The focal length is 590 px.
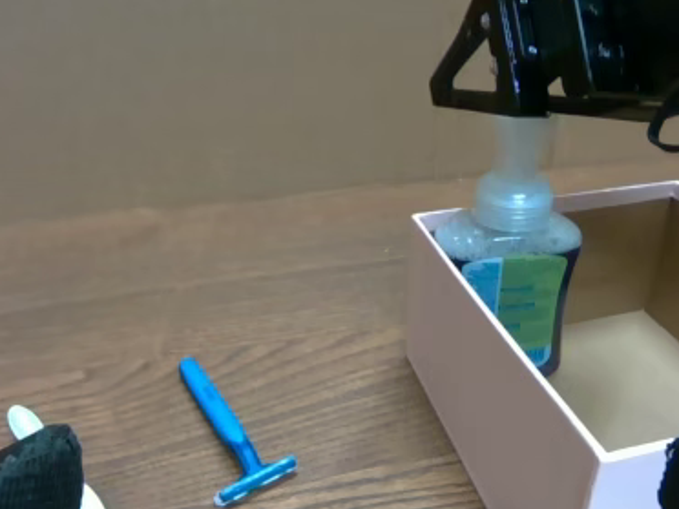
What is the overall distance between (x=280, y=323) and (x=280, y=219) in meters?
0.169

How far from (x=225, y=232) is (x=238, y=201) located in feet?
0.230

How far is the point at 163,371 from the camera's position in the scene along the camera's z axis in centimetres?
38.5

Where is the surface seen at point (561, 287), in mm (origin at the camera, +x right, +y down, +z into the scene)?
(123, 18, 322)

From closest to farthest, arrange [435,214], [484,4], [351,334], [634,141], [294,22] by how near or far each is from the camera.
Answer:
[484,4] < [435,214] < [351,334] < [294,22] < [634,141]

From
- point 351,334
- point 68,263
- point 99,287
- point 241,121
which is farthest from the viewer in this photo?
point 241,121

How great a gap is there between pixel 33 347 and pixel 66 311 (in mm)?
44

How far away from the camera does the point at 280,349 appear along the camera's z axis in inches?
15.79

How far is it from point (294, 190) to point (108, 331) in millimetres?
262

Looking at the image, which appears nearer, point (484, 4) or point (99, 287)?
point (484, 4)

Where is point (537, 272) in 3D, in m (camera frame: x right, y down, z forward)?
(0.106, 0.010, 0.311)

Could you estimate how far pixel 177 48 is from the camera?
54.0 cm

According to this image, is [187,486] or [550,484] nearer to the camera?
[550,484]

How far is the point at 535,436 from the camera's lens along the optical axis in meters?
0.226

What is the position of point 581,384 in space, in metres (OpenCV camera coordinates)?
(0.149, 0.080, 0.356)

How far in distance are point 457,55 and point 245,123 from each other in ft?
1.116

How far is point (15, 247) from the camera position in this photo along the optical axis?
0.542 metres

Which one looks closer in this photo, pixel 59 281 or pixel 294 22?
pixel 59 281

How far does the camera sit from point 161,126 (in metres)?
0.572

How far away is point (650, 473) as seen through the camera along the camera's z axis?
0.192m

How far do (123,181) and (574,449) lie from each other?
50.8 centimetres

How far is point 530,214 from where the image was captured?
0.298 metres

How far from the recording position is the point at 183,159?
1.938 ft
